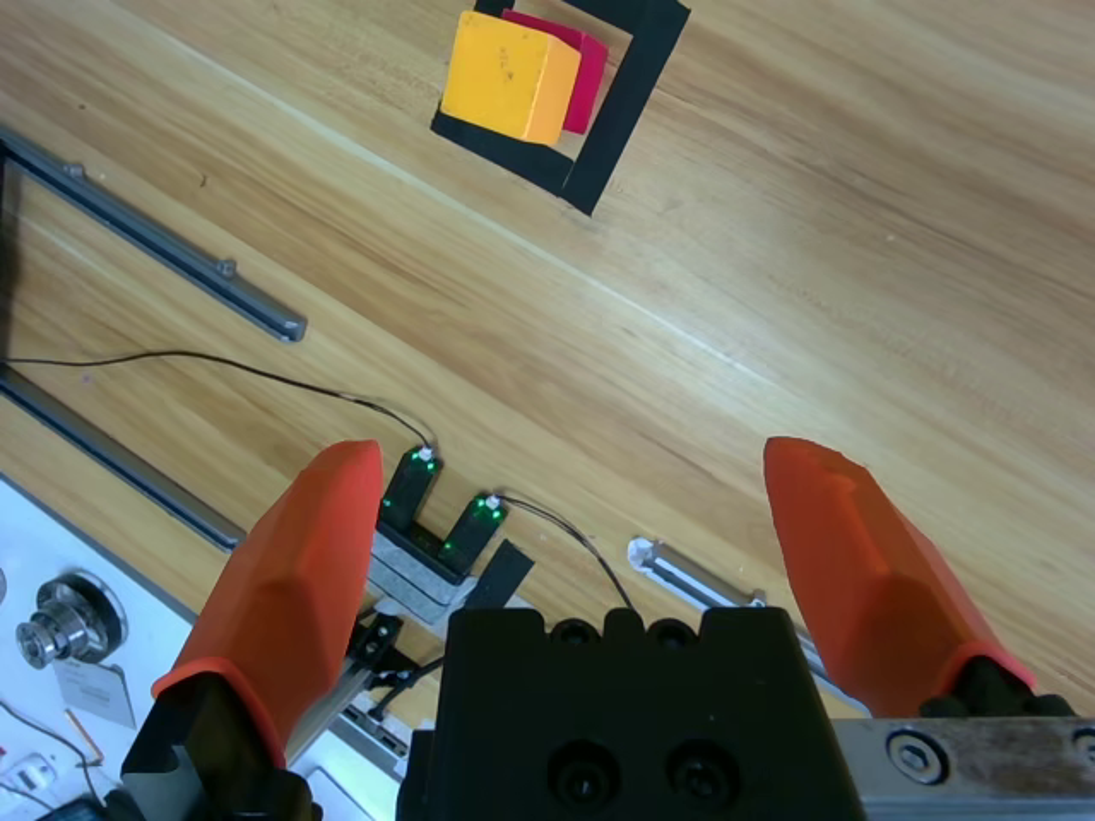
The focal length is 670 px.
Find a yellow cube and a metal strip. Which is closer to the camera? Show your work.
Yellow cube: at (510, 72), depth ≈ 26.2 cm
Metal strip: at (214, 274), depth ≈ 42.7 cm
Compare the depths: 26.2 < 42.7
Answer: yellow cube
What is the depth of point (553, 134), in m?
0.29
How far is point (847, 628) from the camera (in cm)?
10.9
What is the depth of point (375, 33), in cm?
35.6
